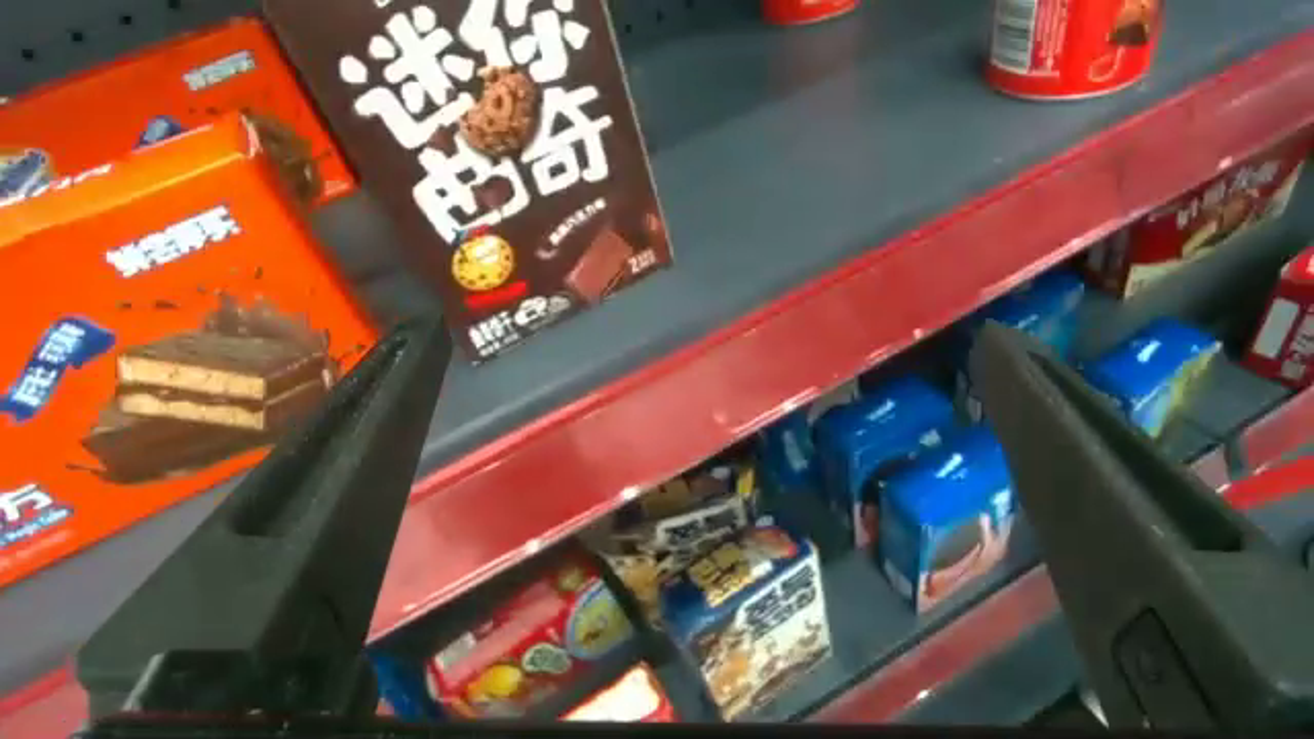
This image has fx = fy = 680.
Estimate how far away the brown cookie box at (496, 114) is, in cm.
21.8
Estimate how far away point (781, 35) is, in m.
0.440
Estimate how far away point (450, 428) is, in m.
0.236
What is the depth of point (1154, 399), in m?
0.544
